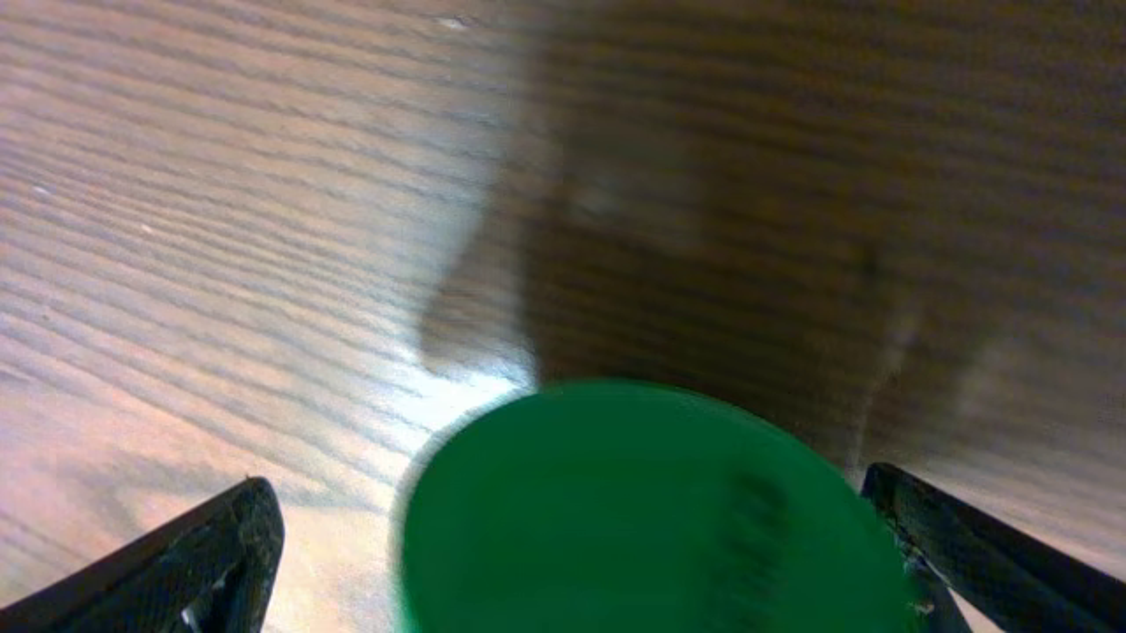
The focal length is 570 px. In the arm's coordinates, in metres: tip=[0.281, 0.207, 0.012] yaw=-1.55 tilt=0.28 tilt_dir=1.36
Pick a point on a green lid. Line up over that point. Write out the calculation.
Green lid: at (623, 510)
Spot straight below the gripper: (588, 448)
Offset right in the image ≈ 0.013 m
Offset up in the image ≈ 0.016 m (measured in the arm's xy plane; from this camera angle, the point appears below the landing spot)
Image right, in the arm's axes = (cos(yaw), sin(yaw)) = (cos(-1.55), sin(-1.55)) = (0.021, -1.000)
Image up, in the arm's axes = (-sin(yaw), cos(yaw)) = (1.000, 0.021)
Move = offset right · image right + offset up · image up = 0.013 · (0.021, -1.000) + 0.016 · (1.000, 0.021) = (0.016, -0.013) m
New position = tip + move = (0.281, 0.207) + (0.016, -0.013) = (0.297, 0.194) m
Distance to move = √(0.016² + (-0.013)²) = 0.021 m
Lined up already (within 0.02 m)? 0.021 ≥ 0.02, so no
